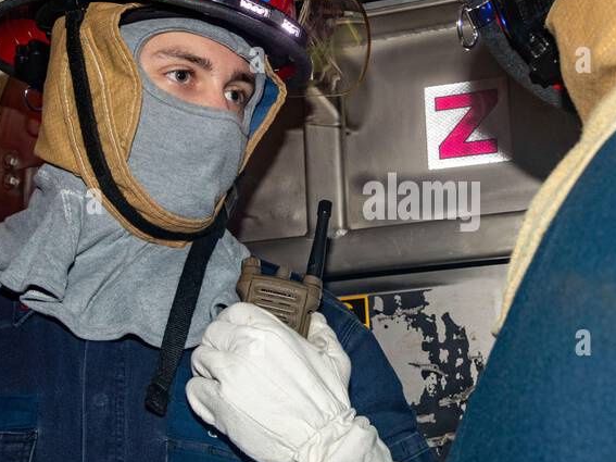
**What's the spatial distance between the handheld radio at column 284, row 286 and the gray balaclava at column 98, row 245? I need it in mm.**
165

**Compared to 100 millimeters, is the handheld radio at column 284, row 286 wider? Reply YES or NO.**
NO

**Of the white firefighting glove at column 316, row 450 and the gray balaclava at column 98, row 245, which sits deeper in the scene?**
gray balaclava

